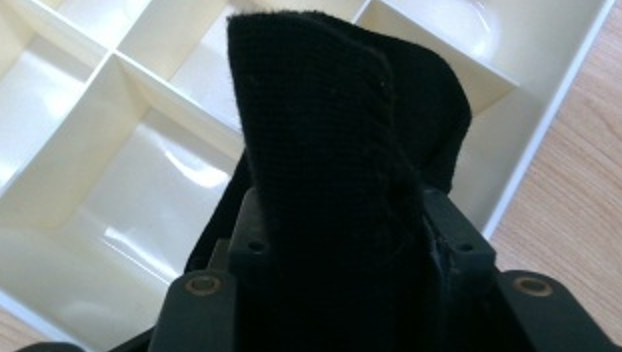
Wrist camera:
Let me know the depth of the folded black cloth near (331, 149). 0.061 meters.
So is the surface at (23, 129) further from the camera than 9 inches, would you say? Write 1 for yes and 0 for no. 0
